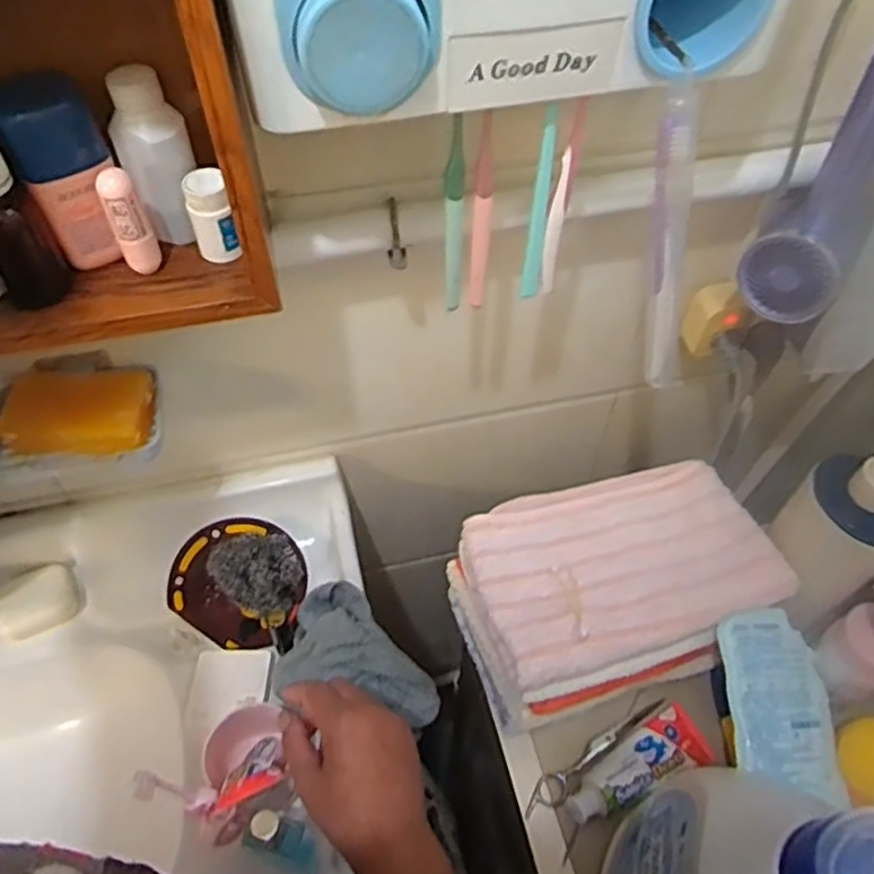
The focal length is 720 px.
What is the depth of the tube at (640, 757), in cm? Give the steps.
Endpoints: (565, 807), (704, 736)
Actual size ≈ 13.0 cm
Size in pixels = sqrt((704 - 565)^2 + (807 - 736)^2) = 156 px
Depth = focal length * actual size / size in pixels = 720 * 13.0 / 156 = 60.0 cm
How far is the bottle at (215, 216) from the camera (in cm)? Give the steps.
Endpoints: (198, 168), (223, 264)
Actual size ≈ 6.3 cm
Size in pixels = sqrt((223 - 198)^2 + (264 - 168)^2) = 99 px
Depth = focal length * actual size / size in pixels = 720 * 6.3 / 99 = 45.8 cm
